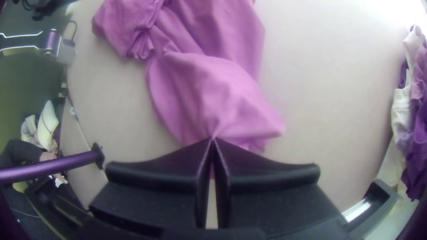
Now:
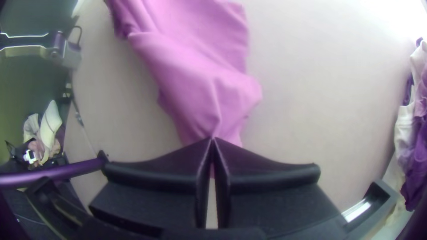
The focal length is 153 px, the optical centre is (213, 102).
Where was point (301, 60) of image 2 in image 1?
[289, 43]
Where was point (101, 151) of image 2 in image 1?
[95, 144]
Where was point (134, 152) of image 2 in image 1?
[127, 142]
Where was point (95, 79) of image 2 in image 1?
[90, 73]
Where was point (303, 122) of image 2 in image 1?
[294, 103]
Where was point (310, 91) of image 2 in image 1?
[300, 73]
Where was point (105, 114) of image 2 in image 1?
[99, 106]
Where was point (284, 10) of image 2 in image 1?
out of view
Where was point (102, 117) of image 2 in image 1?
[97, 109]
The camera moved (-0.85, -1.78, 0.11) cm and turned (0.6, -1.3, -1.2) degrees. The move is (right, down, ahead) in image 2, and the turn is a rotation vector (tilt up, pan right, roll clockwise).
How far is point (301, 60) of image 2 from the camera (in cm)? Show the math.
In image 1: (289, 43)
Lens distortion: too large to triangulate
Depth by eye ≈ 16.0 cm
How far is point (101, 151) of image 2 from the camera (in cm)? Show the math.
In image 1: (95, 144)
Lens distortion: too large to triangulate
Depth by eye ≈ 25.8 cm
